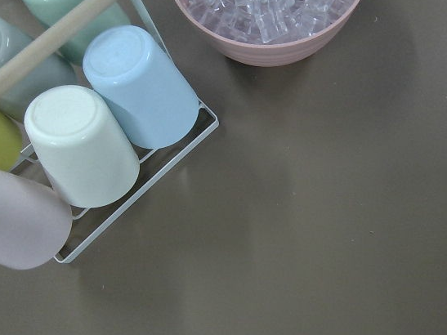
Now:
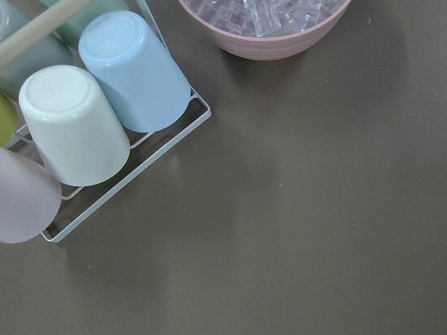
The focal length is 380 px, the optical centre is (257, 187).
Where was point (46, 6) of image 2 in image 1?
[46, 24]
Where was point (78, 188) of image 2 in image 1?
[88, 208]
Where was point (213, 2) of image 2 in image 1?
[216, 10]
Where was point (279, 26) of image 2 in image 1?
[285, 31]
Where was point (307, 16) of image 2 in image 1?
[314, 20]
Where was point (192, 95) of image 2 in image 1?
[199, 106]
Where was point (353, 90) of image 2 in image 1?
[363, 92]
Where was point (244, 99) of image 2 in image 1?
[252, 106]
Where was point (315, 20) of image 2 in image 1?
[323, 24]
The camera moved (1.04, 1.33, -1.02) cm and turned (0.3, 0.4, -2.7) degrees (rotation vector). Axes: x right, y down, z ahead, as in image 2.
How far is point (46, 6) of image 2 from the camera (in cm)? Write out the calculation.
In image 1: (46, 24)
Lens distortion: small
Without the rotation = (46, 24) rotated by (-0.3, -0.4, 2.7) degrees = (51, 16)
Disparity in y = 16 - 6 = 10 px
Pixels from centre = 16 - 187 = -171 px
Depth = (focal length · move down - pixels from centre · move ahead) / disparity = (380 · 1.33 - (-171) · (-1.02)) / 10 = (505.4 - 174.42) / 10 = 330.98 / 10 = 33.1 cm
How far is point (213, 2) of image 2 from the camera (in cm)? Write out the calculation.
In image 1: (216, 10)
Lens distortion: small
Without the rotation = (216, 10) rotated by (-0.3, -0.4, 2.7) degrees = (222, 10)
Disparity in x = 222 - 213 = 9 px, too small to triangulate
Depth ≈ 40.1 cm
